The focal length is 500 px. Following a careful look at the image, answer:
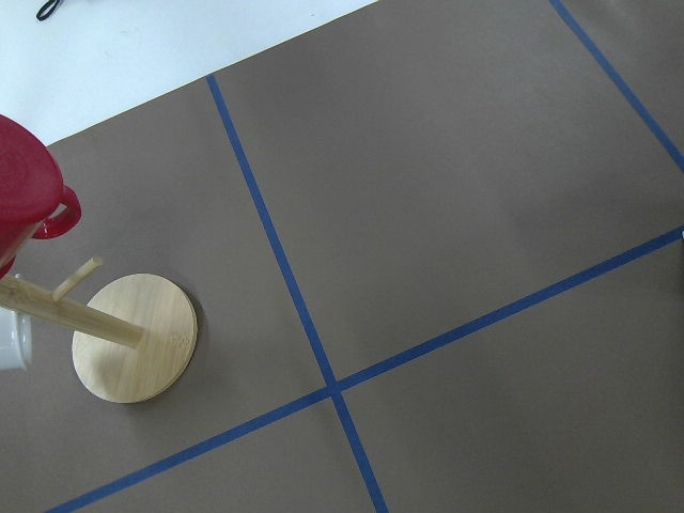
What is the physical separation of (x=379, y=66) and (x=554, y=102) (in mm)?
194

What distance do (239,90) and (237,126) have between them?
4.9 cm

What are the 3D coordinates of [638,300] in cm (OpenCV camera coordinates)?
(27.0, 3.8, 45.2)

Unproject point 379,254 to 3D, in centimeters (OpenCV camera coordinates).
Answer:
(3.7, -0.5, 49.7)

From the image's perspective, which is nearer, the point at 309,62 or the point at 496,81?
the point at 496,81

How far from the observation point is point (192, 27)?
0.735 m

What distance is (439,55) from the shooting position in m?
0.563

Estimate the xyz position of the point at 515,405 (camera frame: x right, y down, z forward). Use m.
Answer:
(0.152, 0.129, 0.437)

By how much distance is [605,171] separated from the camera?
1.623ft

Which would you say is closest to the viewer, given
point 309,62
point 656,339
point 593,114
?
point 656,339

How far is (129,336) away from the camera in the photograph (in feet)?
1.548

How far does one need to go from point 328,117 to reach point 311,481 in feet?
1.230

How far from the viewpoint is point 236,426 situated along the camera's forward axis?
46.2cm

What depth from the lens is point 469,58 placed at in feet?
1.827

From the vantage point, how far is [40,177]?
252 mm

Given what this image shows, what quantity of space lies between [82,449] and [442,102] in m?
0.508

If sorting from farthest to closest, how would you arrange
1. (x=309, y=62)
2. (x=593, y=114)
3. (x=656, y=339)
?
(x=309, y=62), (x=593, y=114), (x=656, y=339)

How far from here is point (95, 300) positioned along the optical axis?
51.1 centimetres

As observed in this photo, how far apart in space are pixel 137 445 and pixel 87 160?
328mm

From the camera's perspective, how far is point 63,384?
0.497 meters

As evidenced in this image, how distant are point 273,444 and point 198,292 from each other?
0.554ft

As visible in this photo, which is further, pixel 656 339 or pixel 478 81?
pixel 478 81

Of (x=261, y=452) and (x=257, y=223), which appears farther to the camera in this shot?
(x=257, y=223)
